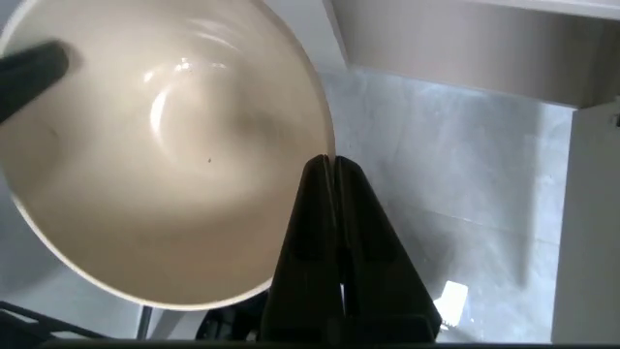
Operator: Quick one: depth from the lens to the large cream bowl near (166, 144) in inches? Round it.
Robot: 8 inches
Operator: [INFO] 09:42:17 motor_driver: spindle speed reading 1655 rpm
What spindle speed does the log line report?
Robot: The log line reports a spindle speed of 1655 rpm.
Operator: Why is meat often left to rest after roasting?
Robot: Resting helps the meat keep more of its juices when it is cut.
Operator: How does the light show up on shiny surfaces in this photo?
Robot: It makes bright white reflections on them.
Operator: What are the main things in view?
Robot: A cream dish, black gripper fingers, pale panels and a grey surface.
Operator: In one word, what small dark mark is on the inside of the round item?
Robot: Speck
